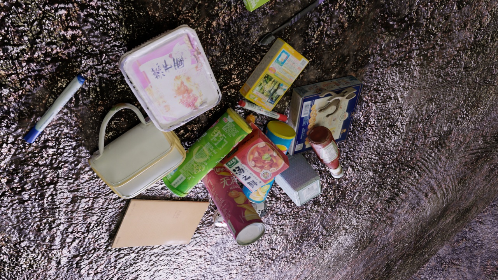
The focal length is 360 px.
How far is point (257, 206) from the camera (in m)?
0.95
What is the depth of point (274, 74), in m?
0.74
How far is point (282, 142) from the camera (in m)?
0.85
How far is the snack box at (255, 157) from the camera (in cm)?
81.3
